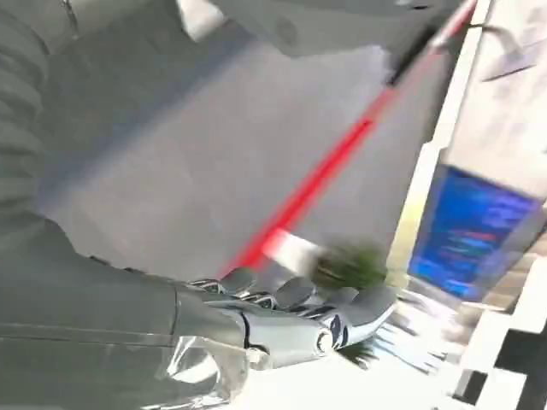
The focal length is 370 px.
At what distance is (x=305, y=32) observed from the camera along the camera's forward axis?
1.20m

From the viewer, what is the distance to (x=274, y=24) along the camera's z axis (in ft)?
4.10

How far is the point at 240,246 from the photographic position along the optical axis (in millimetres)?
2784

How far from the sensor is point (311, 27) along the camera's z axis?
45.90 inches

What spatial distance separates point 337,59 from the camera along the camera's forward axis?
2.98 metres

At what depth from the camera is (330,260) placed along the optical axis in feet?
9.40

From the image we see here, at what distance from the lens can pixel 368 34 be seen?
1.06 meters
